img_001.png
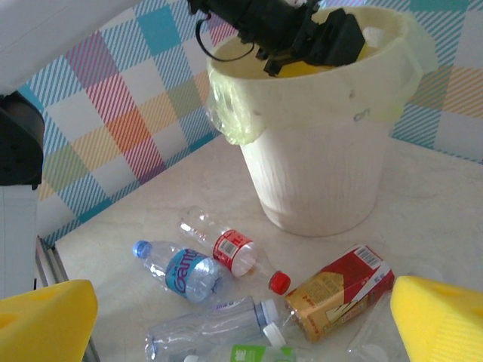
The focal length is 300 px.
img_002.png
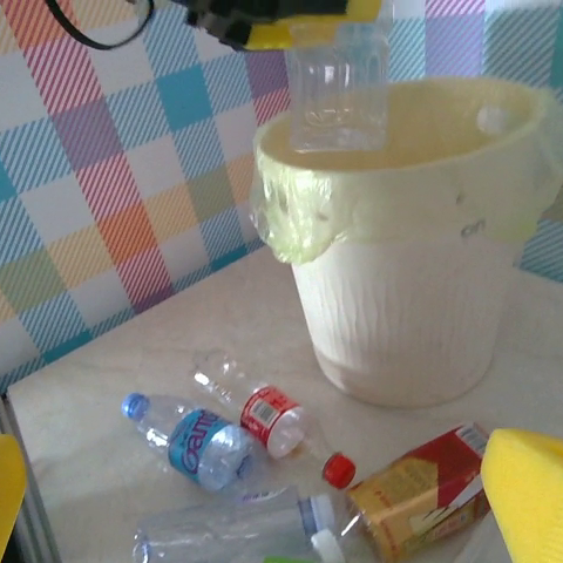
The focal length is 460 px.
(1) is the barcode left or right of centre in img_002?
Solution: right
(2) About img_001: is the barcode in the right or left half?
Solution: right
